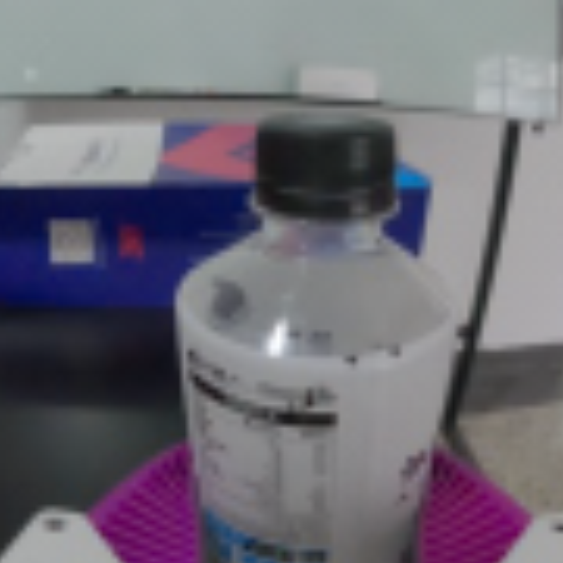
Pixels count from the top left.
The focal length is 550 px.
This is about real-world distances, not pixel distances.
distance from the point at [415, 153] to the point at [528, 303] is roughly 70 cm
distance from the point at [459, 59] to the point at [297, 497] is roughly 96 cm
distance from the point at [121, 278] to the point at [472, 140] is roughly 120 cm
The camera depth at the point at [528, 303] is 169 cm.
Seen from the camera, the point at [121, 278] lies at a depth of 44 cm.
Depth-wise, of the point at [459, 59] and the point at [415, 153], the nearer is the point at [459, 59].
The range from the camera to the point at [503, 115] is 94 cm.
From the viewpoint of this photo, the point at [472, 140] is 138 cm away.
